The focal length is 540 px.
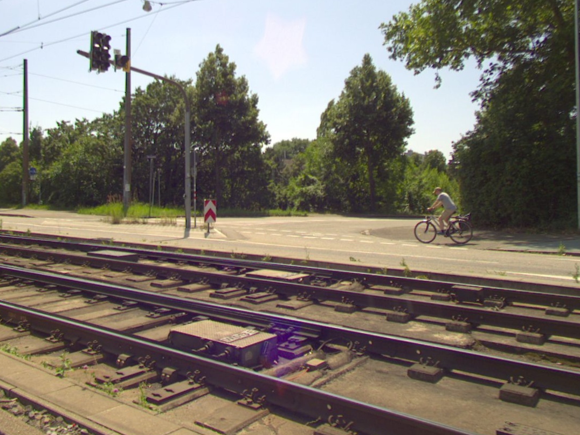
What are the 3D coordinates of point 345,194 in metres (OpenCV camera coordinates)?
(4.42, -1.92, 45.27)

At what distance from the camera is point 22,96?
39.8 meters

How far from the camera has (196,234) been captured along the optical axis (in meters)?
17.6

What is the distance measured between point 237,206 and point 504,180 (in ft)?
78.6

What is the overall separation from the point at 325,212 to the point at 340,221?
721 cm

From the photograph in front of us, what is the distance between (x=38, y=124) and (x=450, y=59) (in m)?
33.4

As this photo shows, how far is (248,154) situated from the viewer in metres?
45.1

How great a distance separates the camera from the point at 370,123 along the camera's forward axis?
1566 inches

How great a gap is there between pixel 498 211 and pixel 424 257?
11.0 meters

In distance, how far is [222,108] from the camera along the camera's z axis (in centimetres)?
3785

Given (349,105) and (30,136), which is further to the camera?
(30,136)

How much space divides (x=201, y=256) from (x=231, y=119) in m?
27.5

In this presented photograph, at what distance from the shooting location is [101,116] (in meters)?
43.2

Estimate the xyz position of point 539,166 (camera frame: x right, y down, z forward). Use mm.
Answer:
(9009, -1862, 20992)

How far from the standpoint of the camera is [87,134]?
151ft

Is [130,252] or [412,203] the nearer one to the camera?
[130,252]

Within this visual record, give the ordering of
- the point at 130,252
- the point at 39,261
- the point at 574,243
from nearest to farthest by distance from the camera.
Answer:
1. the point at 39,261
2. the point at 130,252
3. the point at 574,243

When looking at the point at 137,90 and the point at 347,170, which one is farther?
the point at 347,170

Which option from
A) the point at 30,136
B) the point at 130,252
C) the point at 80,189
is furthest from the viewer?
the point at 30,136

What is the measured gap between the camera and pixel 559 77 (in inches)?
846

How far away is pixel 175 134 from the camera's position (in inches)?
1552

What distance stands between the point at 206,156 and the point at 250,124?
15.1 ft

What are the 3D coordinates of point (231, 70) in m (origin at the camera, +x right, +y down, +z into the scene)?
(-4.33, -10.55, 38.94)
